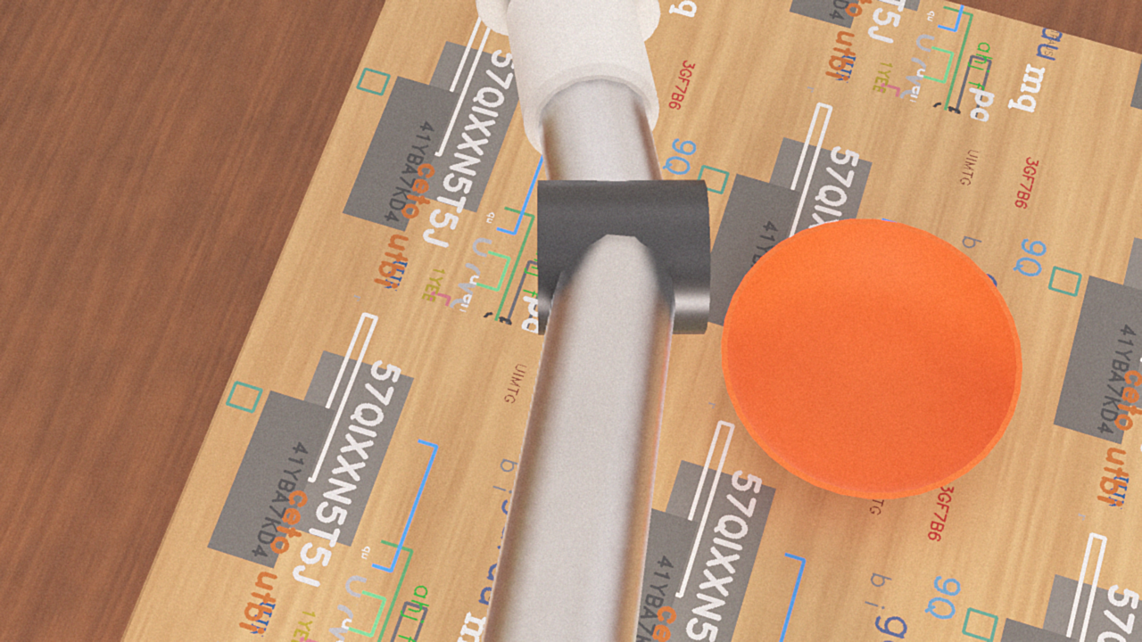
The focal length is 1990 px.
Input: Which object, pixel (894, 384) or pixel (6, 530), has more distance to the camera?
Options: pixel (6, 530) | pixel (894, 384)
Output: pixel (6, 530)
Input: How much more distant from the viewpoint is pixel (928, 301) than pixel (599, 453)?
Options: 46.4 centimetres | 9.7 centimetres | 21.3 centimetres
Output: 46.4 centimetres
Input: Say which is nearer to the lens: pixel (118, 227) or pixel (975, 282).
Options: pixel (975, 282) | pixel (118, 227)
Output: pixel (975, 282)
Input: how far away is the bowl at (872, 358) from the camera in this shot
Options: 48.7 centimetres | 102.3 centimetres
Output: 102.3 centimetres
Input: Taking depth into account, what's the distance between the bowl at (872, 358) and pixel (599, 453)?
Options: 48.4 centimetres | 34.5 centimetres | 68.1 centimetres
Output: 48.4 centimetres
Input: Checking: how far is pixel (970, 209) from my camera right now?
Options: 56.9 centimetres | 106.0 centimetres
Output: 106.0 centimetres
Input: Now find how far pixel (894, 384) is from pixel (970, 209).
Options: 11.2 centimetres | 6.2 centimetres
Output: 11.2 centimetres
